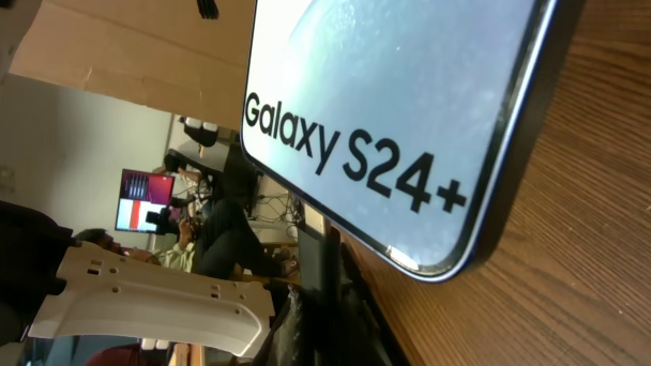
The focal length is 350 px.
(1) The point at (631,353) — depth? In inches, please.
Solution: about 8.9 in
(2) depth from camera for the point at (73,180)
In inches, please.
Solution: about 155.1 in
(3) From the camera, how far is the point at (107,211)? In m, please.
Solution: about 4.172 m
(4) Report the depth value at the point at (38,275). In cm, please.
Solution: about 26.2 cm
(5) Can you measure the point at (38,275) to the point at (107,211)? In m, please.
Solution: about 4.595 m
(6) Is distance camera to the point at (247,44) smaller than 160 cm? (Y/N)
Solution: Y
